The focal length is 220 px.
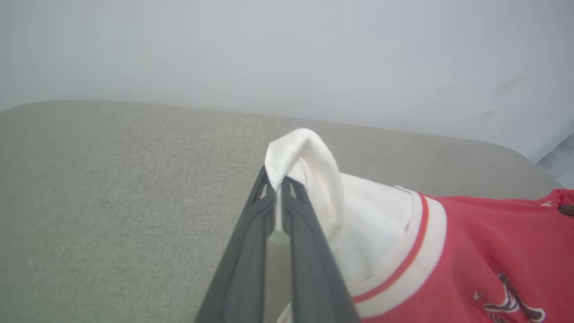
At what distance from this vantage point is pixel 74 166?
232 millimetres

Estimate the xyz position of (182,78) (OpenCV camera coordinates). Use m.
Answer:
(-0.227, -0.169, 0.487)

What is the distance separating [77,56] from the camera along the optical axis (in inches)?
16.93

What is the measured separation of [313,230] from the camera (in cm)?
6.9

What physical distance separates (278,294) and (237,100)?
451mm

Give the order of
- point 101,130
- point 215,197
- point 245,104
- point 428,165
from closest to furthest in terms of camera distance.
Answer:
point 215,197 < point 101,130 < point 428,165 < point 245,104

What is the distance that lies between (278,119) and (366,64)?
283 mm

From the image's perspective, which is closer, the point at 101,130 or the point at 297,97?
the point at 101,130

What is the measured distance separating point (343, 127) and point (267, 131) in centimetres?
15.2

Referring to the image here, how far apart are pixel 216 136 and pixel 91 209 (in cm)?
16.6

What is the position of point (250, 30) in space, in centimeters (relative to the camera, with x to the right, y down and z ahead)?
(-7.0, -25.1, 44.2)

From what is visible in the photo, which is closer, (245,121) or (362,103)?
(245,121)

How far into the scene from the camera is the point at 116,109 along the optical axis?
1.095 feet

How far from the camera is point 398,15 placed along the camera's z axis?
0.455 meters

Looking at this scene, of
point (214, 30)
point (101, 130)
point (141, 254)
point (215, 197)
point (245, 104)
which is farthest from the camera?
point (245, 104)

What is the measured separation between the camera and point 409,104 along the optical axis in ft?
1.989

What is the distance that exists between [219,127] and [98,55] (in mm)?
336

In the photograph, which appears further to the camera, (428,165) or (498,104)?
(498,104)

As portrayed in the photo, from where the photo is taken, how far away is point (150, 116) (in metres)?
0.332

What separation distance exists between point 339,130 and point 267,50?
237 mm

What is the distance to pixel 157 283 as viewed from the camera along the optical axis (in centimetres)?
16.7

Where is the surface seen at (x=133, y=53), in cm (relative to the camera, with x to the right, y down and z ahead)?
(-31.0, -20.8, 44.1)

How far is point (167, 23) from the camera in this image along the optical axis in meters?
0.415
